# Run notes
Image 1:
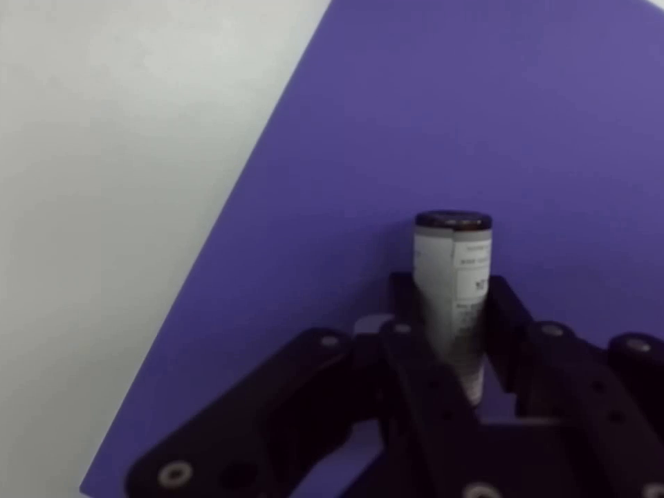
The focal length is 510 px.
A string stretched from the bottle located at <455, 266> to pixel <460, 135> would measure 0.048 m.
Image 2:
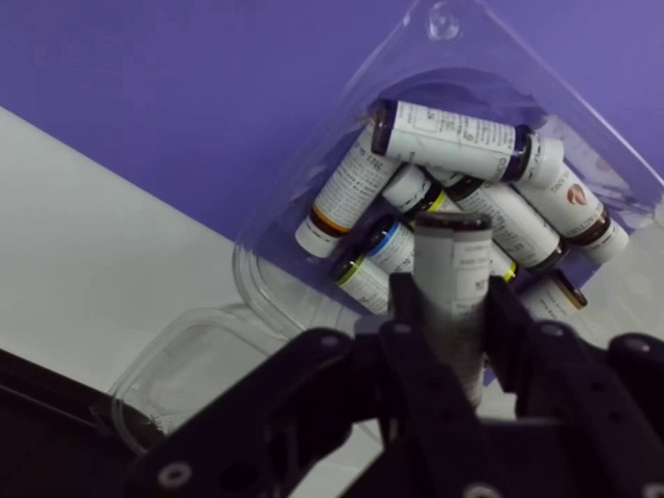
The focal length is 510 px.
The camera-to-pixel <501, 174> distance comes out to 0.207 m.
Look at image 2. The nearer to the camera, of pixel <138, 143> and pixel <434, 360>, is pixel <434, 360>.
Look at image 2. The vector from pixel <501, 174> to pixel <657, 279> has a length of 0.132 m.
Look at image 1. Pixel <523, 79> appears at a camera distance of 0.162 m.
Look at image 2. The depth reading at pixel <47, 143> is 0.274 m.
